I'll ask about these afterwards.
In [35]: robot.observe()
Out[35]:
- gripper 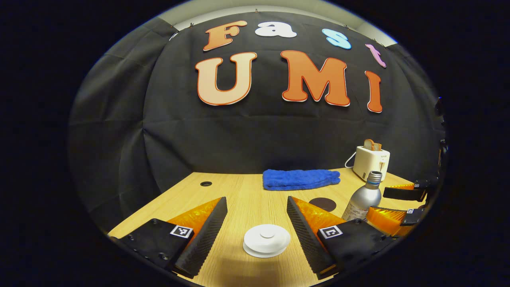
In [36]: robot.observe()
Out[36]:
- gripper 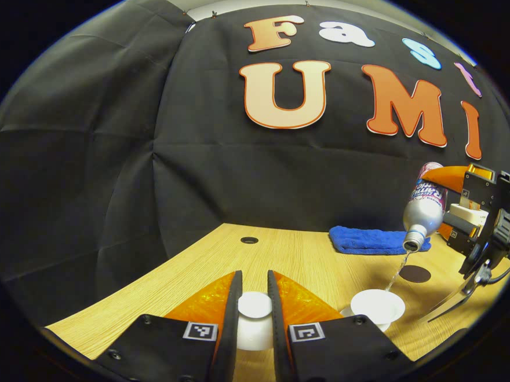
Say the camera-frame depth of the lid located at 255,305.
Roughly 94 millimeters from the viewpoint.
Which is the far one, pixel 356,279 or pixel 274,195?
The farther one is pixel 274,195.
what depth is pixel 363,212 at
Roughly 593 millimeters.
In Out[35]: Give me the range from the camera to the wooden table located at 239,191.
Maybe 494 millimeters.
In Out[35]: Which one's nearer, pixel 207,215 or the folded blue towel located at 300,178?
Pixel 207,215 is closer to the camera.
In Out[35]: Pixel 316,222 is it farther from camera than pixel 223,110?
no
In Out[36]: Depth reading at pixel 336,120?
The depth is 546 millimeters.
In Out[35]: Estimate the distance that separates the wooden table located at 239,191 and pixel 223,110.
I'd say 429 millimeters.
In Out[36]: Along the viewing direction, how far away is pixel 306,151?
Roughly 597 millimeters.
